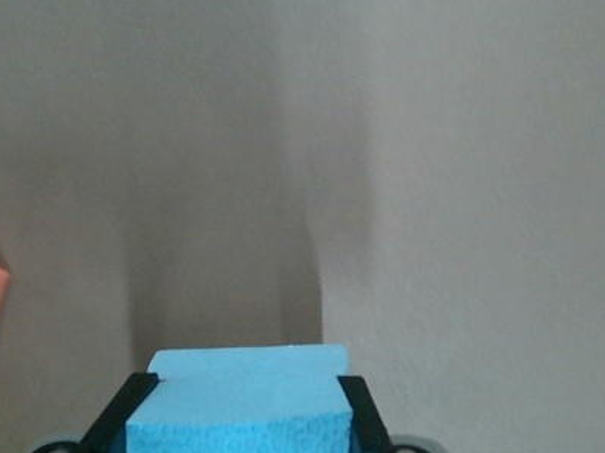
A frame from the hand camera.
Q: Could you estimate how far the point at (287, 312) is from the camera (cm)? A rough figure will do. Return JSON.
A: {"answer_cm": 22}
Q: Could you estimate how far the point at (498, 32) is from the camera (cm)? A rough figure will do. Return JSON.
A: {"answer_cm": 21}
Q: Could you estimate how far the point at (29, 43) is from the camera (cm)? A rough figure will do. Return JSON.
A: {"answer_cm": 20}
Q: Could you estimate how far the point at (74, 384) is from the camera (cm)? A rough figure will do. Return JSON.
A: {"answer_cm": 22}
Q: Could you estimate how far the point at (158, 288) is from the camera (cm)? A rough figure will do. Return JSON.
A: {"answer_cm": 21}
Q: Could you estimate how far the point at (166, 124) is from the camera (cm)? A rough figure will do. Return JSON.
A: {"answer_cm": 21}
